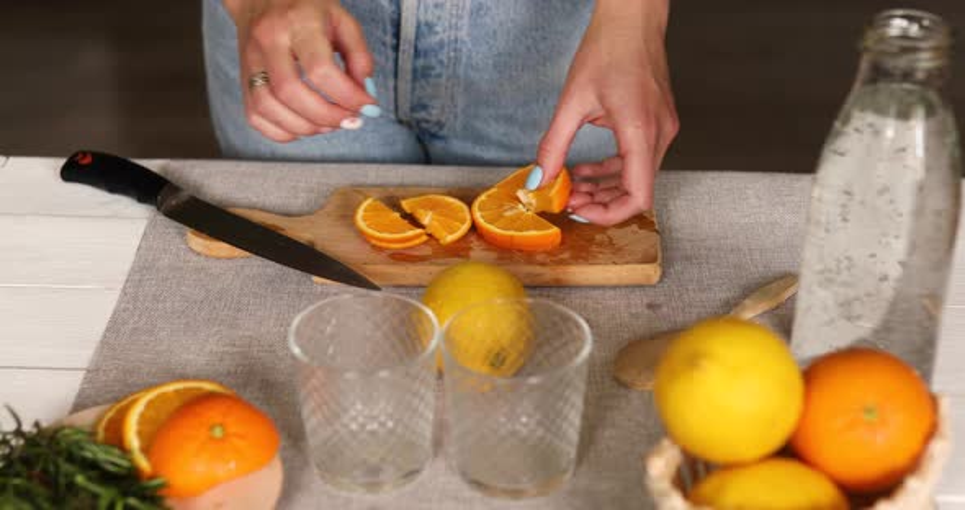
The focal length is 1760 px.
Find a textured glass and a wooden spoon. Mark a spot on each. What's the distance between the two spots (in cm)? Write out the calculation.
Textured glass: at (367, 388), depth: about 95.5 cm
Wooden spoon: at (655, 347), depth: about 108.5 cm
Offset in the image plane: about 17.0 cm
Depth offset = 108.5 - 95.5 = 13.0 cm
Total distance = sqrt(offset in the image plane^2 + depth offset^2) = sqrt(17.0^2 + 13.0^2) = 21.4 cm
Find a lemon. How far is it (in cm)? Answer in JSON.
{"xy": [728, 391], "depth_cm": 87.1}
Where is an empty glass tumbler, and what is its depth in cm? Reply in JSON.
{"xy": [516, 394], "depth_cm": 94.7}
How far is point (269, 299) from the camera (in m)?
1.159
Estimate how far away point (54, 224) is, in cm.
126.2
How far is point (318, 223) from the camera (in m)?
1.246
